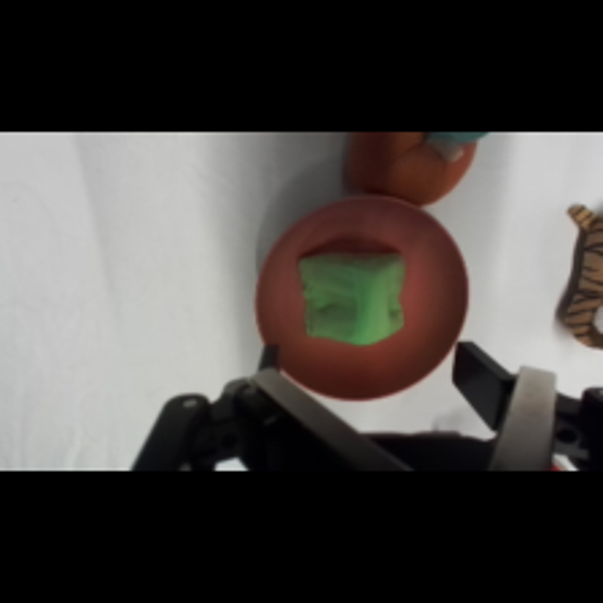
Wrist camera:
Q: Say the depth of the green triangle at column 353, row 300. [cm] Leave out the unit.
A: 28.8
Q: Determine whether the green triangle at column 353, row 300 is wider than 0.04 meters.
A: Yes.
